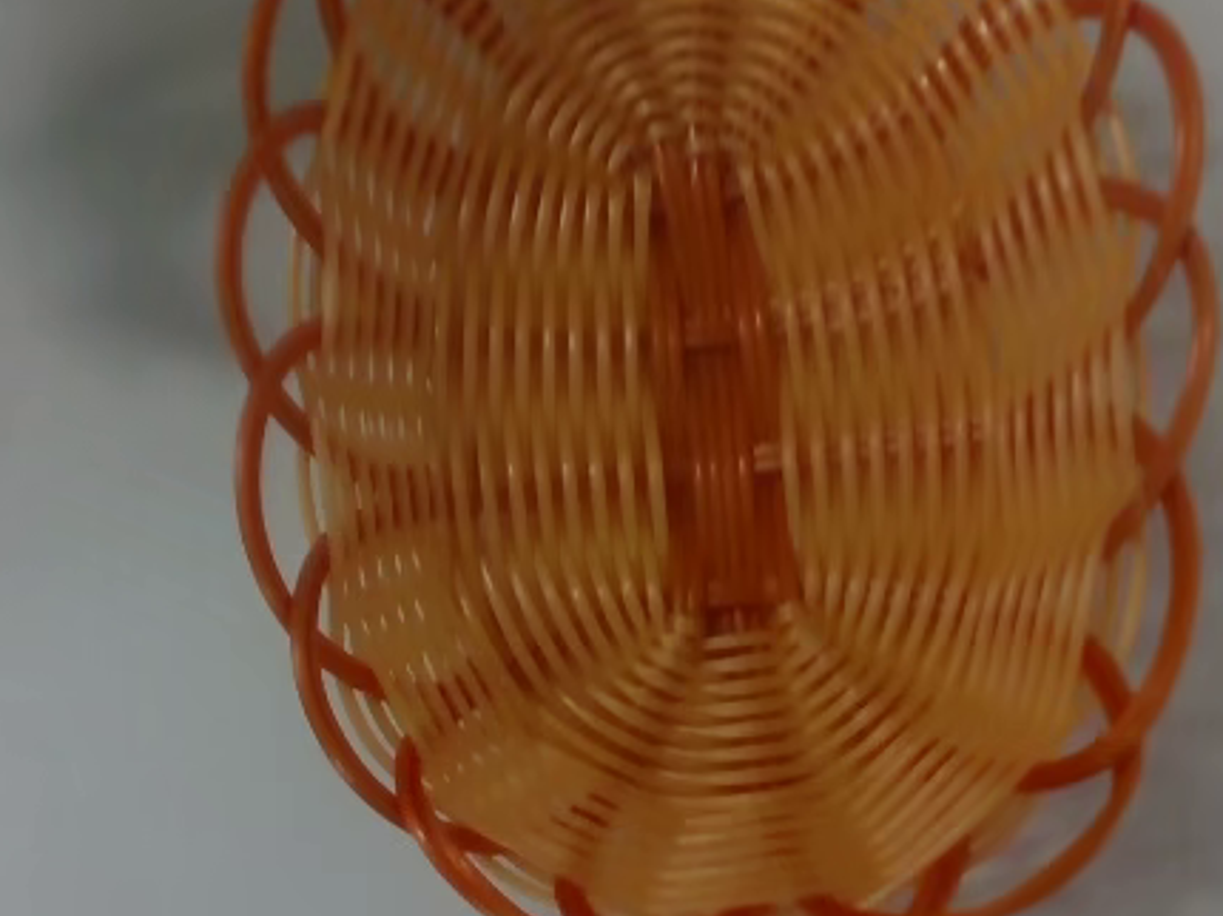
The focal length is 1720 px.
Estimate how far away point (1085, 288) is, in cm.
21.9
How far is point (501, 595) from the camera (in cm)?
23.2
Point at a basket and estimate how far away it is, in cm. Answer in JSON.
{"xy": [703, 385], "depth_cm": 24.6}
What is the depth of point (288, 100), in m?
0.27
